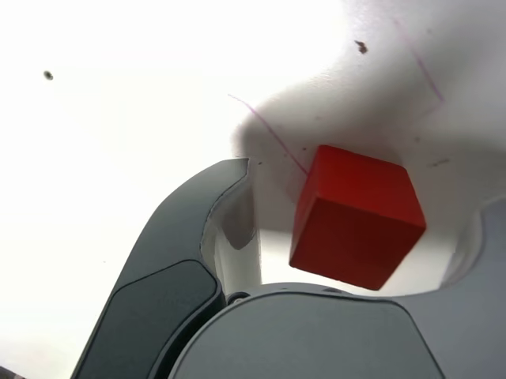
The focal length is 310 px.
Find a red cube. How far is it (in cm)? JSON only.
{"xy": [360, 221], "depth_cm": 11.1}
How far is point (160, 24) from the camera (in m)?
0.121
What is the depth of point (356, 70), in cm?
11.7
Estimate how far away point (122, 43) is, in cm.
12.9
